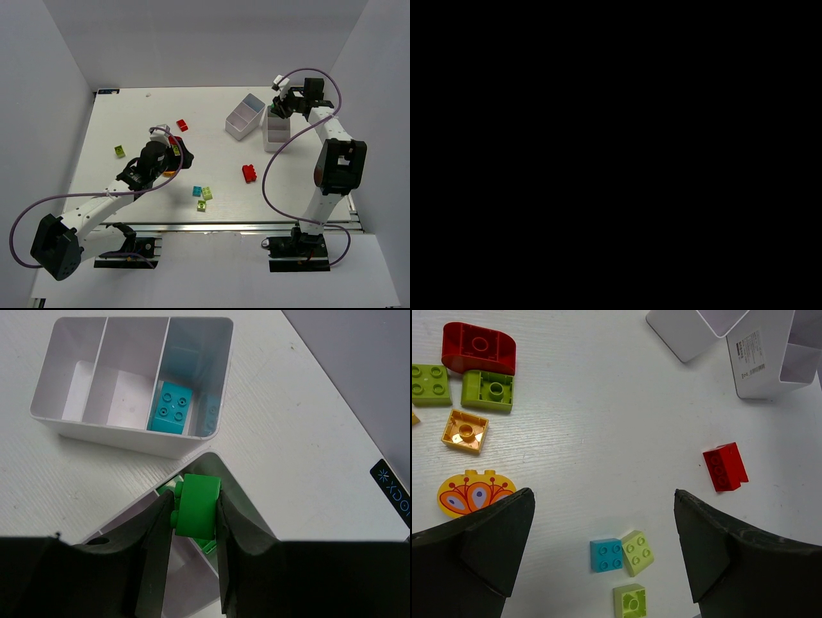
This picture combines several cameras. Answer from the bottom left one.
The Euclidean distance from the gripper fingertips to the three-compartment tray at [96, 428] is ten centimetres.
The lateral correction needed for the cyan brick at [170, 406] is to the left.
The cyan brick at [170, 406] is at a depth of twenty-six centimetres.
